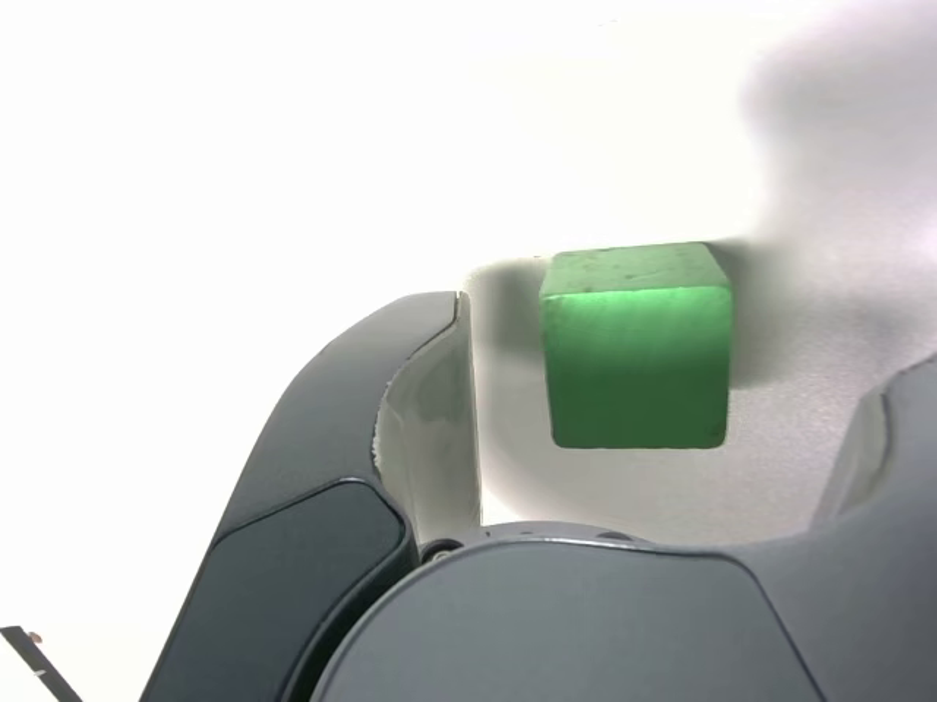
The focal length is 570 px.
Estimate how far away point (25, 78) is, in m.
0.175
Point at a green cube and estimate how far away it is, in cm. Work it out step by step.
Pixel: (636, 318)
Edge pixels: (544, 347), (730, 344)
Size in pixels = sqrt((730 - 544)^2 + (347 - 344)^2) = 186 px
Real size ≈ 3.7 cm
Depth = focal length * real size / size in pixels = 570 * 3.7 / 186 = 11.3 cm
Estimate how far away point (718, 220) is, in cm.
14.7
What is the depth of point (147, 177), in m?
0.179
